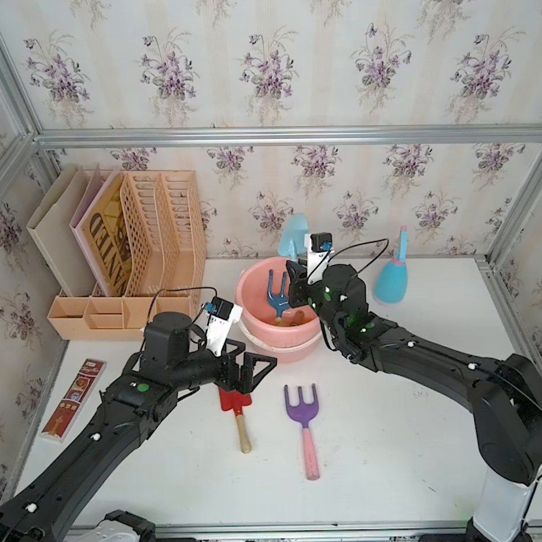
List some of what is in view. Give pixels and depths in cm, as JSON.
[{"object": "beige folder", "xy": [50, 227], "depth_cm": 86.9}, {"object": "yellow vintage magazine", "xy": [105, 234], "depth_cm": 97.0}, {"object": "aluminium frame", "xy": [529, 333], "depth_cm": 112.7}, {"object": "purple fork pink handle", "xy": [302, 412], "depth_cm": 91.5}]
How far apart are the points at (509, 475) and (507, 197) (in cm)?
85.7
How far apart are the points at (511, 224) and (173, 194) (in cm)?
91.9
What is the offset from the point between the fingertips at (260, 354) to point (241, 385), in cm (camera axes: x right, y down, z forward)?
-2.8, 3.9, -8.6
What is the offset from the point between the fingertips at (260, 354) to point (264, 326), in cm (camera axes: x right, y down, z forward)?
0.4, -4.5, 8.8
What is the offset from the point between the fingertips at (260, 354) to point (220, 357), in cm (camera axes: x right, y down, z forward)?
-6.1, -0.6, -8.4
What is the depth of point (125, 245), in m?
1.061
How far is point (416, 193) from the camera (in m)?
1.126
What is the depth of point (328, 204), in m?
1.144
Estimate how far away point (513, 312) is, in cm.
117.6
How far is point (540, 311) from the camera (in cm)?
109.3
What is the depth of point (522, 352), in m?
1.060
